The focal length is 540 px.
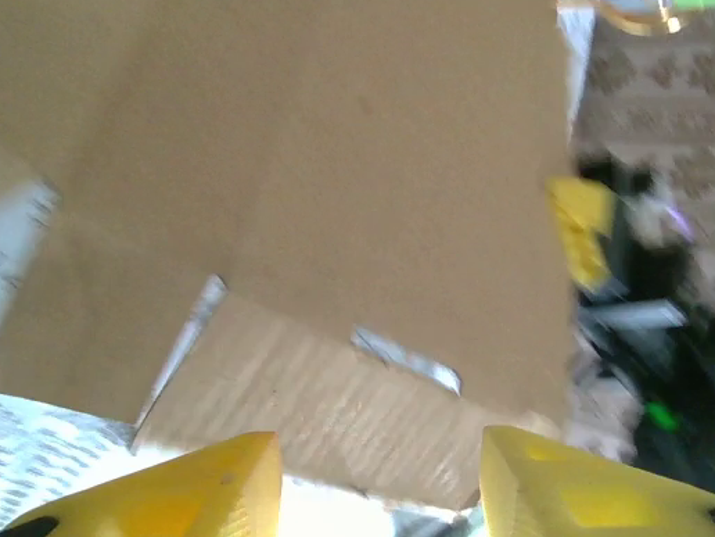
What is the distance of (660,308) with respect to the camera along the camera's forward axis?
0.980ft

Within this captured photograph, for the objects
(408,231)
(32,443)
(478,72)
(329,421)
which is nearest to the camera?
(329,421)

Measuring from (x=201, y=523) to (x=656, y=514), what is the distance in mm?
54

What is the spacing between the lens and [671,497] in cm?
6.6

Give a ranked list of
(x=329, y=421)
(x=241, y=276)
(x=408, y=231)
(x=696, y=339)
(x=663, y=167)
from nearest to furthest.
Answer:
1. (x=241, y=276)
2. (x=329, y=421)
3. (x=408, y=231)
4. (x=696, y=339)
5. (x=663, y=167)

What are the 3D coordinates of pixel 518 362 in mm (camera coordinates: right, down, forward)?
(77, 45, 256)

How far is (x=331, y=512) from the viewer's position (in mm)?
444

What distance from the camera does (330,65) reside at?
0.207 metres

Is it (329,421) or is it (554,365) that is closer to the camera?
(329,421)

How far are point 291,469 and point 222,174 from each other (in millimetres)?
106

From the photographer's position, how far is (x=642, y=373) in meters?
0.359

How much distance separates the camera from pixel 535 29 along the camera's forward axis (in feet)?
1.044

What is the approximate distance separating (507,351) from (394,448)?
0.075 m

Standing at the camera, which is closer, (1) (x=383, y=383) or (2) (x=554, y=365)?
(1) (x=383, y=383)

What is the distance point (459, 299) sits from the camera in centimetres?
23.5

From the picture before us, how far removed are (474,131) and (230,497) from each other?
0.745ft

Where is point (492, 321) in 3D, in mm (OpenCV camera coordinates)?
(62, 24, 248)

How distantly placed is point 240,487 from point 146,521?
0.015 metres

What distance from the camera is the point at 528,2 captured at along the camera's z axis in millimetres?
318

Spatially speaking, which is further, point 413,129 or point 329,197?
point 413,129

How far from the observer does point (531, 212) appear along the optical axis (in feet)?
0.936

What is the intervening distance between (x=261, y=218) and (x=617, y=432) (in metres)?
0.743

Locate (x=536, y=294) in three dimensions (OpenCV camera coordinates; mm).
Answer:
(93, 14, 278)
